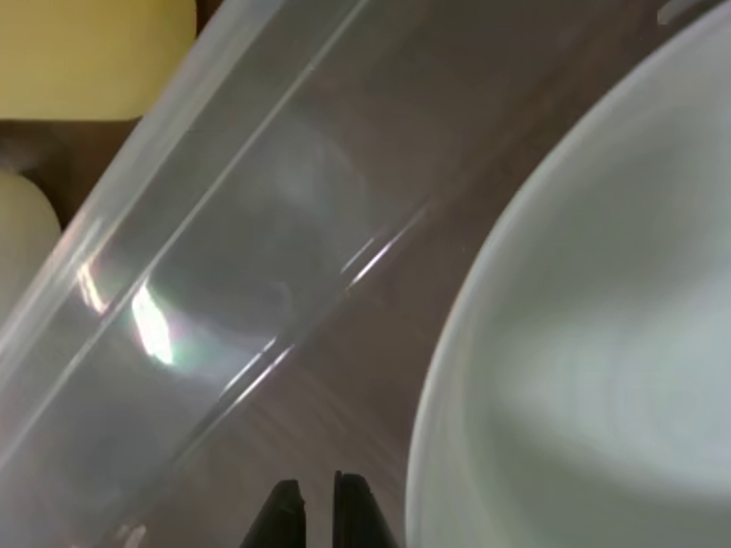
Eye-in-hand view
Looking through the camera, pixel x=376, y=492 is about 17.8 centimeters away.
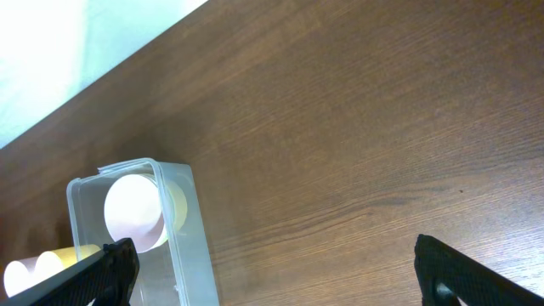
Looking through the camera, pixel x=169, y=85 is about 49.5 centimeters away.
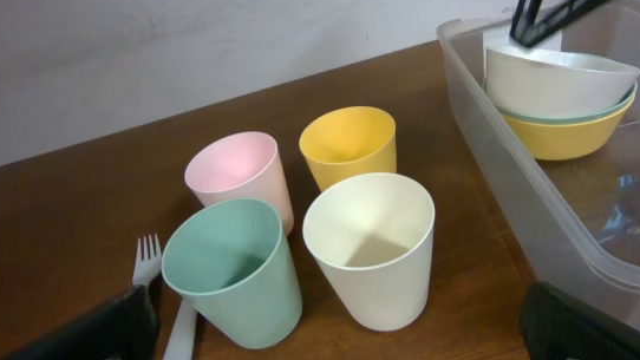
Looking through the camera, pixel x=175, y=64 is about 57.2 centimeters away.
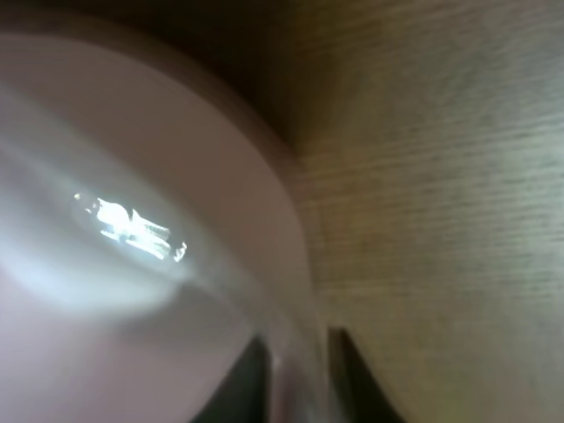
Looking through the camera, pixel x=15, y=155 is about 9.3 centimeters away.
